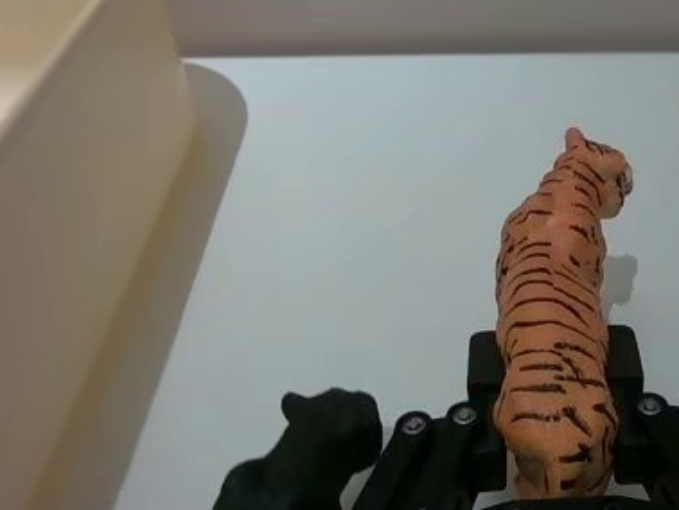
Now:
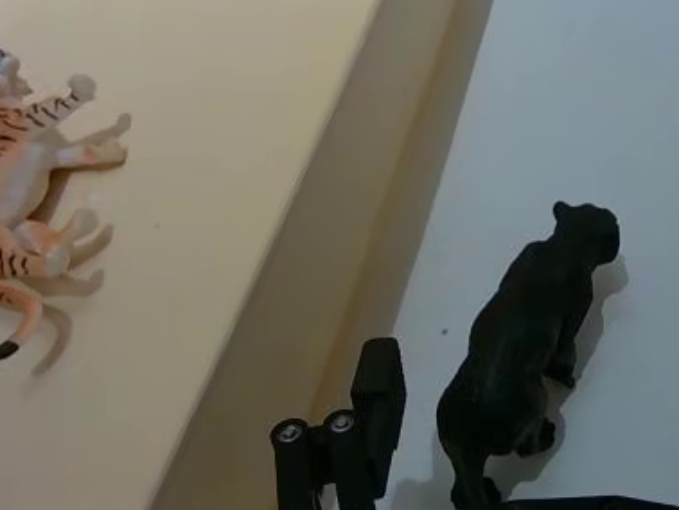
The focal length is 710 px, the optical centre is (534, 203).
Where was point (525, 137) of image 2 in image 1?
[277, 304]
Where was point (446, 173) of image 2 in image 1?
[167, 368]
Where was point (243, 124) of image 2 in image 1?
out of view
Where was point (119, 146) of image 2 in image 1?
out of view
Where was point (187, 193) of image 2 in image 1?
out of view
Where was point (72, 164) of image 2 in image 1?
out of view
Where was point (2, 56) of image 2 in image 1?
out of view
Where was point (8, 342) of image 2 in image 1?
out of view
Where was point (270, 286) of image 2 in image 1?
out of view
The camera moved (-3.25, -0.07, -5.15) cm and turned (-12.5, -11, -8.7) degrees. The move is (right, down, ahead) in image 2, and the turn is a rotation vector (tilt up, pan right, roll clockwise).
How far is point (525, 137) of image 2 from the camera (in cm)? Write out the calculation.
Match in image 1: (277, 304)
Lens distortion: small
Without the rotation = (277, 304) rotated by (12.5, 11, 8.7) degrees = (423, 119)
Parallax in x = 423 - 525 = -102 px
Pixels from centre = 423 - 534 = -111 px
Depth = (focal length * move right - pixels from centre * move ahead) / parallax = (710 * (-3.25) - (-111) * (-5.15)) / (-102) = (-2307.5 - 571.65) / (-102) = -2879.15 / (-102) = 28.2 cm
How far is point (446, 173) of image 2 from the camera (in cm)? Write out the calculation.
Match in image 1: (167, 368)
Lens distortion: small
Without the rotation = (167, 368) rotated by (12.5, 11, 8.7) degrees = (323, 162)
Parallax in x = 323 - 446 = -123 px
Pixels from centre = 323 - 534 = -211 px
Depth = (focal length * move right - pixels from centre * move ahead) / parallax = (710 * (-3.25) - (-211) * (-5.15)) / (-123) = (-2307.5 - 1086.65) / (-123) = -3394.15 / (-123) = 27.6 cm
